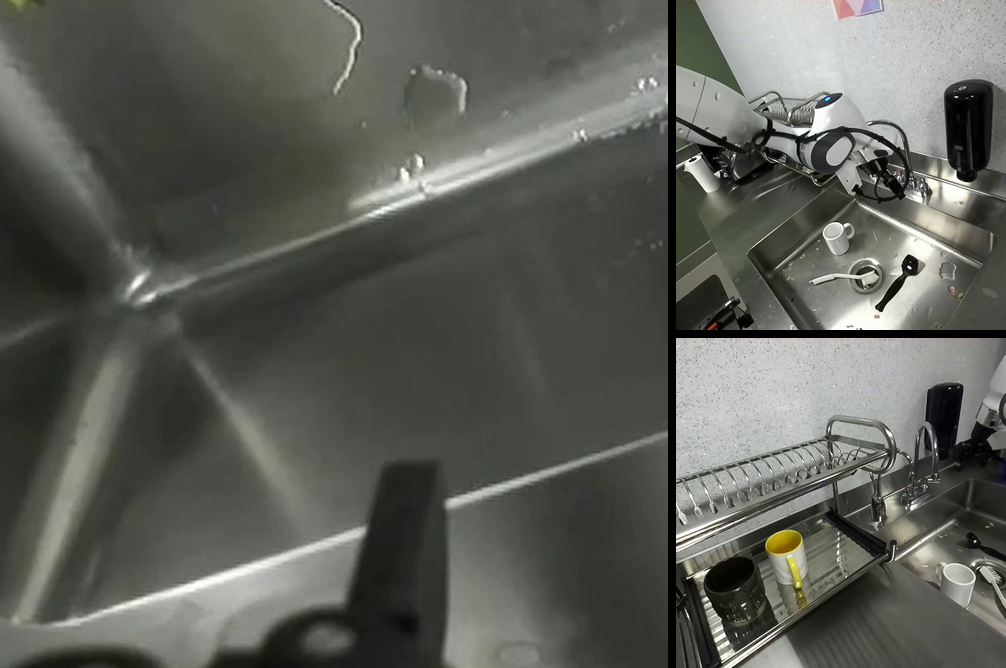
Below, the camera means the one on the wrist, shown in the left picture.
The image puts pixel (530, 201) at a depth of 45.0 cm.
The z-distance from the camera to pixel (187, 179) is 48.5 cm.
The distance separating pixel (530, 201) and pixel (336, 376) is roughly 9.3 cm.
